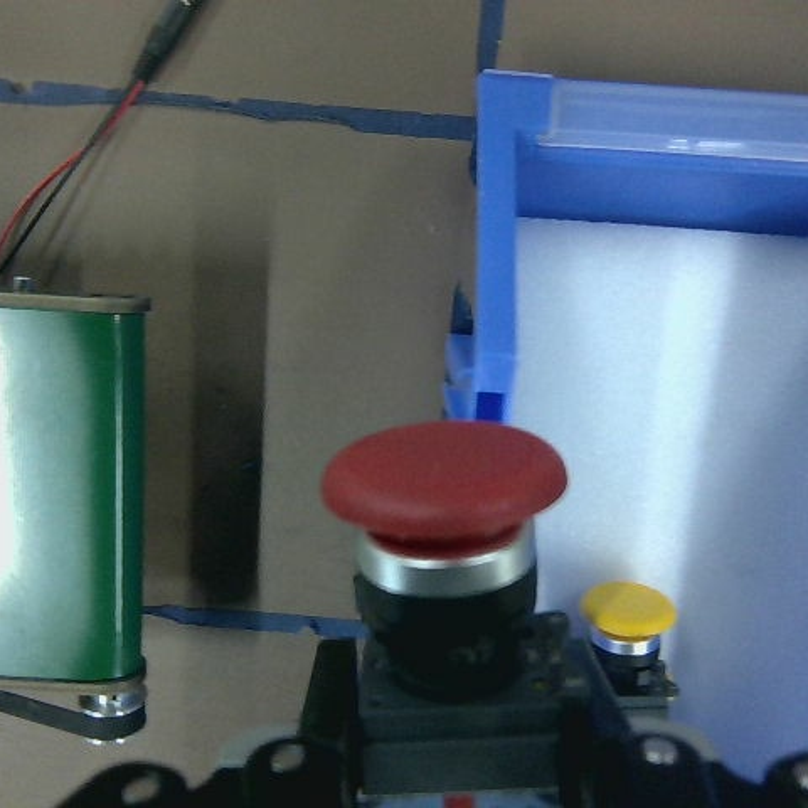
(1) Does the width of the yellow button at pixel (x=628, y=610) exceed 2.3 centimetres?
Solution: Yes
